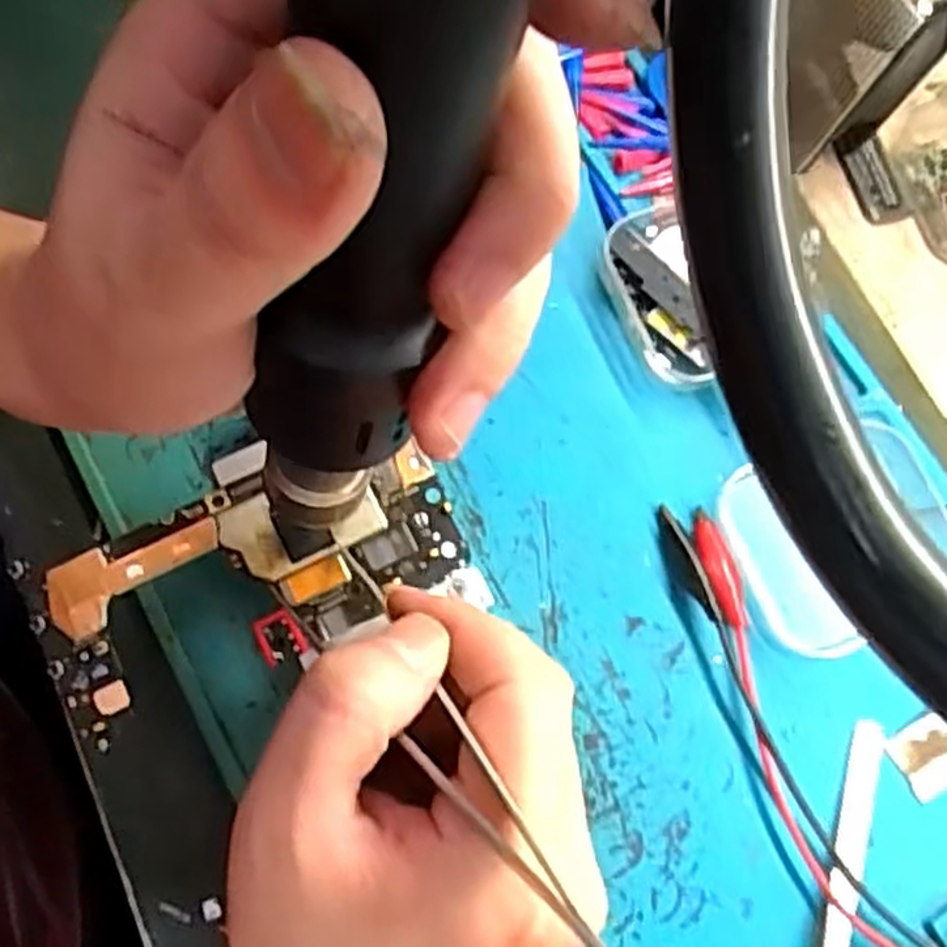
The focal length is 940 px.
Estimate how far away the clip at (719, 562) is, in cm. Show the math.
Edge pixels: (696, 510), (744, 628)
Physical size ≈ 4.0 cm
Size in pixels = √((744 - 696)² + (628 - 510)²) = 127 px
Depth = focal length · physical size / size in pixels = 940 · 4.0 / 127 = 29.6 cm
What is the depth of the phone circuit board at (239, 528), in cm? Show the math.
Edge pixels: (58, 635), (443, 487)
Physical size ≈ 12.0 cm
Size in pixels = √((443 - 58)² + (635 - 487)²) = 412 px
Depth = focal length · physical size / size in pixels = 940 · 12.0 / 412 = 27.4 cm
